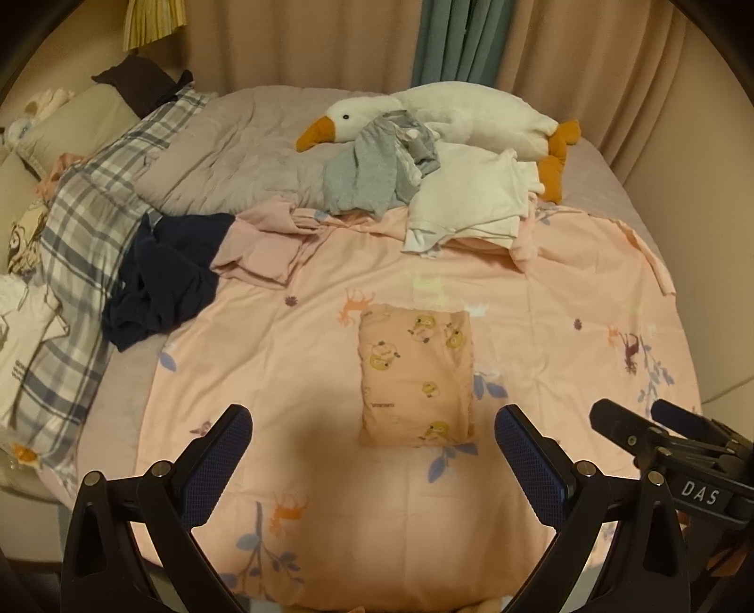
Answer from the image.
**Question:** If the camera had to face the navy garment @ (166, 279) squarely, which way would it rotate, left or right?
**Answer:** Left.

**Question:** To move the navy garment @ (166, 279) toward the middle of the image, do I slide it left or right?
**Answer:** Right.

